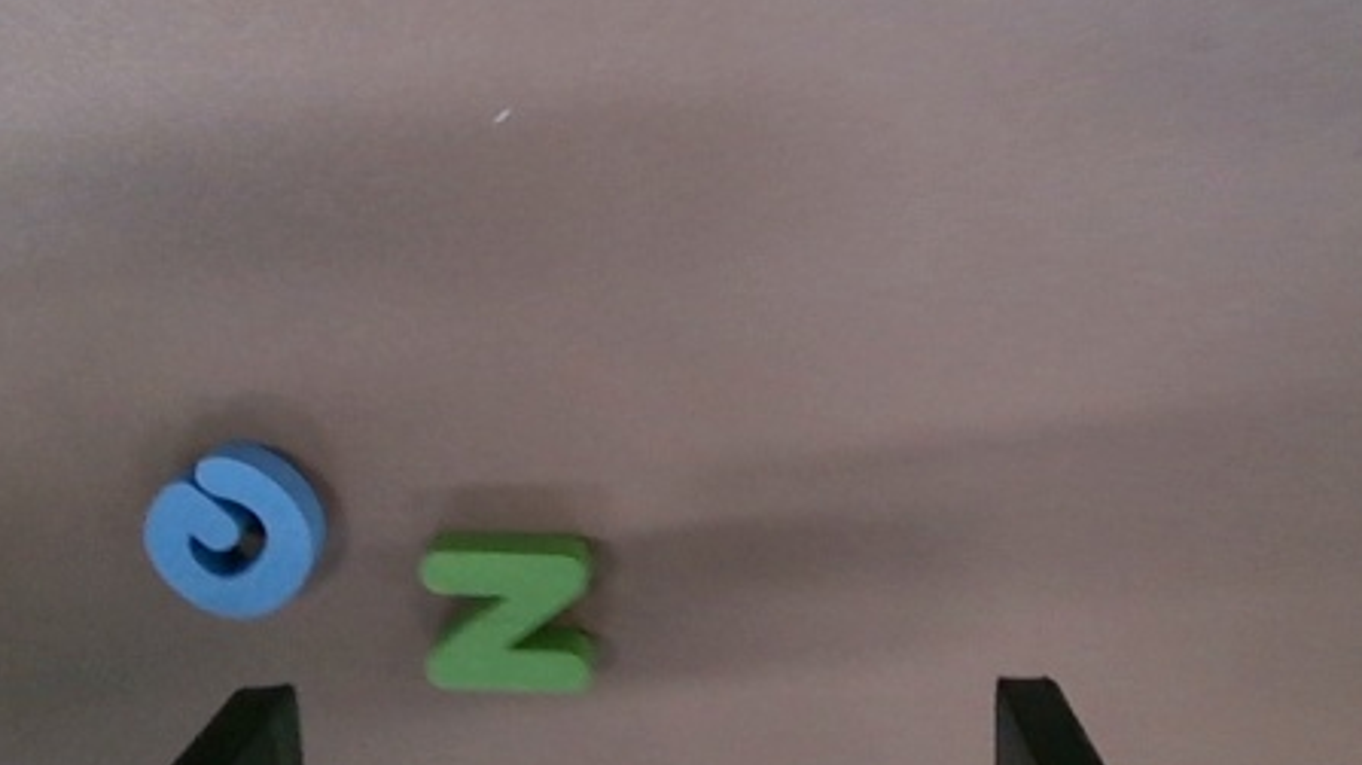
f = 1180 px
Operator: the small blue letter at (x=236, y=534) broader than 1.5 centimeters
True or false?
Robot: true
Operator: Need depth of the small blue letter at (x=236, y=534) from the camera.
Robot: 22.5 centimeters
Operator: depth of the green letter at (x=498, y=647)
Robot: 22.8 centimeters
